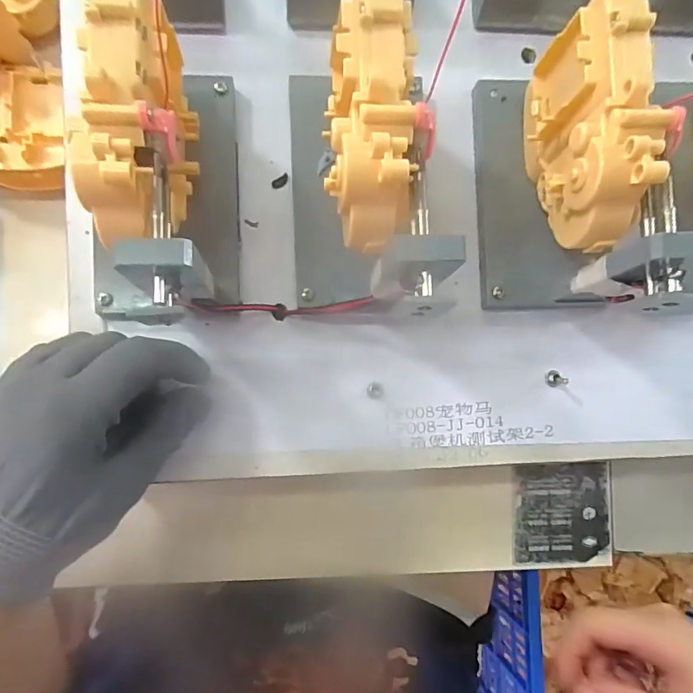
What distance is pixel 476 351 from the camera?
265 millimetres

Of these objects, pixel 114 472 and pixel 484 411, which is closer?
pixel 114 472

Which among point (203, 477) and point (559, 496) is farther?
point (559, 496)

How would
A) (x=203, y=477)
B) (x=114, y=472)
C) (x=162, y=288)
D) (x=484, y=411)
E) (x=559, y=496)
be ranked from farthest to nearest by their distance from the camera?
(x=559, y=496), (x=484, y=411), (x=203, y=477), (x=114, y=472), (x=162, y=288)

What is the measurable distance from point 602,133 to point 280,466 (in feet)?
0.663

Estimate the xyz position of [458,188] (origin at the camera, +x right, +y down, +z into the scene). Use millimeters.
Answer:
(60, -83, 277)

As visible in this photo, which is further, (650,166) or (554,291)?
(554,291)

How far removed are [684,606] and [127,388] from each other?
1.095m

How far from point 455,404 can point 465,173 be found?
12.4 centimetres

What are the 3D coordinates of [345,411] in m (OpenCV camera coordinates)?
(-0.001, 0.035, 0.256)

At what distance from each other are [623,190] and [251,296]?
0.169m

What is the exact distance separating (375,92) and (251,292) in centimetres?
10.9

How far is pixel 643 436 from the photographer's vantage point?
0.270 m

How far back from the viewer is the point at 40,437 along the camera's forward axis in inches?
7.06

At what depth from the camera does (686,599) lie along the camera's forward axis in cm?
88.3

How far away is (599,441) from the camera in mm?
266

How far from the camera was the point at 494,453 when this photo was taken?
0.260 m

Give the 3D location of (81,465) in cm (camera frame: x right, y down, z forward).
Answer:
(-10.5, 4.8, 18.8)

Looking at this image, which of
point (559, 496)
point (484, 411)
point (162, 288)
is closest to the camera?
point (162, 288)

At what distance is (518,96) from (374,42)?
0.372 feet

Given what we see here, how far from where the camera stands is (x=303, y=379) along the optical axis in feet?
0.834

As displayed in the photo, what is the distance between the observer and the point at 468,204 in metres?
0.275

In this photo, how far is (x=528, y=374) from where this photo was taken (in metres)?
0.267
